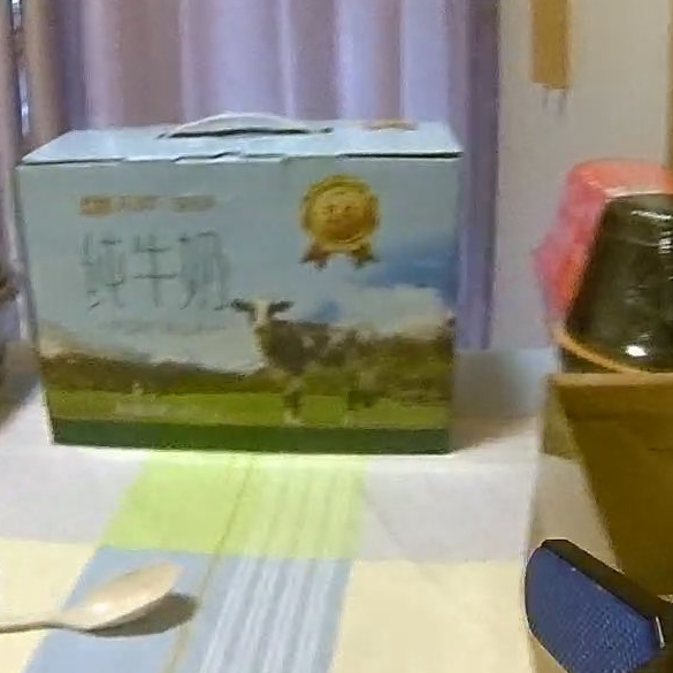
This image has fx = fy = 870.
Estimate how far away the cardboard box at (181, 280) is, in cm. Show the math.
Actual size: about 26.7 cm
Opposite edges: (29, 276), (457, 289)
Size in pixels = sqrt((457 - 29)^2 + (289 - 276)^2) = 428 px
Distance = focal length * actual size / size in pixels = 870 * 26.7 / 428 = 54.3 cm
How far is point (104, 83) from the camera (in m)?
1.431
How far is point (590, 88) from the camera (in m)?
0.838
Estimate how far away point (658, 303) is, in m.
0.452
